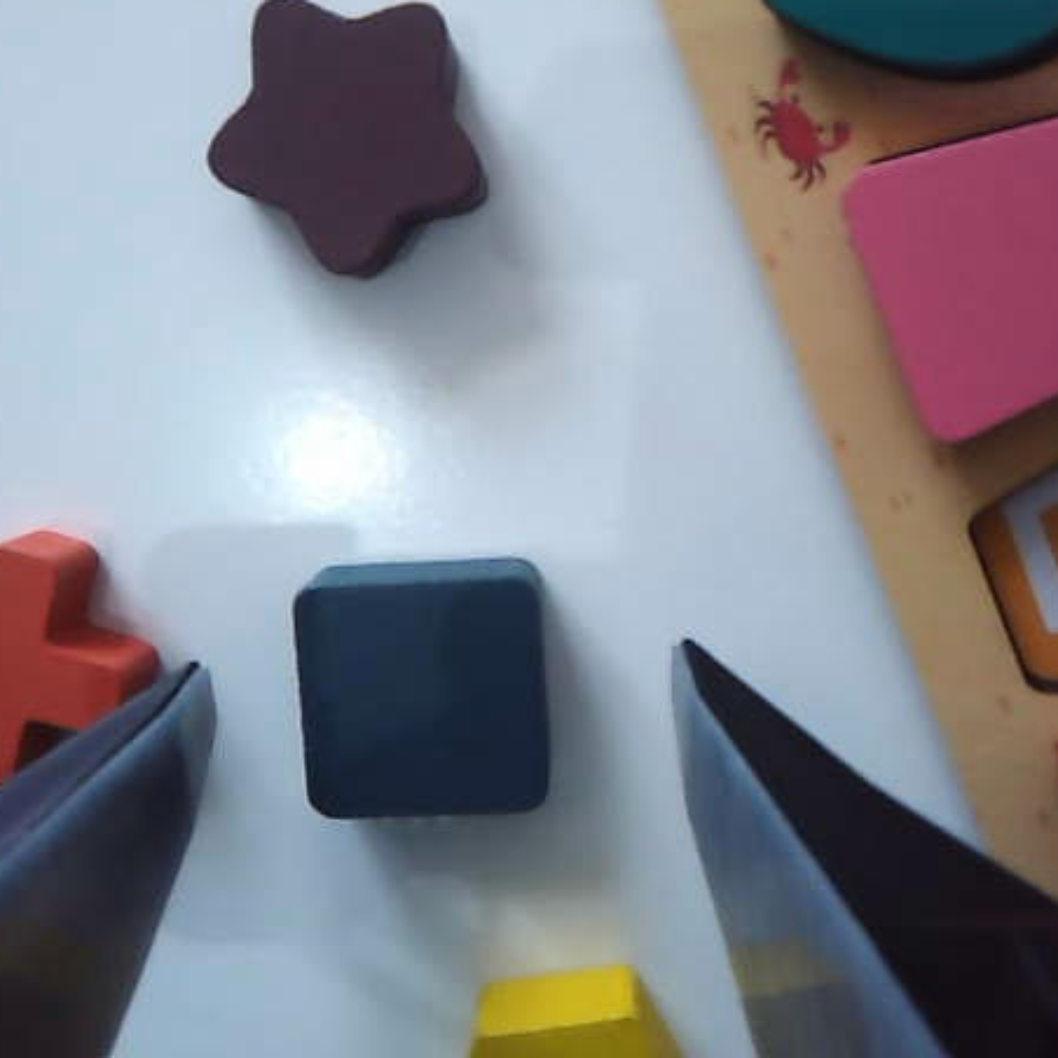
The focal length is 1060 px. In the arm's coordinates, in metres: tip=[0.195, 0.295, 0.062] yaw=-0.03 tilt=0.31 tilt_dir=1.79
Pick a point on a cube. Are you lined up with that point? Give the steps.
Cube: pixel (420, 654)
Going straight down, the gripper lands at: (440, 677)
Gap right in the picture ≈ -0.003 m
Gap up in the picture ≈ 0.003 m
Picture right, in the arm's axes = (cos(yaw), sin(yaw)) = (cos(-0.03), sin(-0.03)) = (1.000, -0.030)
Picture up, in the arm's axes = (-sin(yaw), cos(yaw)) = (0.030, 1.000)
Move = gap right * picture right + gap up * picture up = -0.003 * (1.000, -0.030) + 0.003 * (0.030, 1.000) = (-0.003, 0.003) m
Goal = tip + move = (0.195, 0.295) + (-0.003, 0.003) = (0.192, 0.298) m
Distance to move = sqrt((-0.003)^2 + 0.003^2) = 0.004 m
Lined up (within 0.02 m)? 0.004 < 0.02, so yes
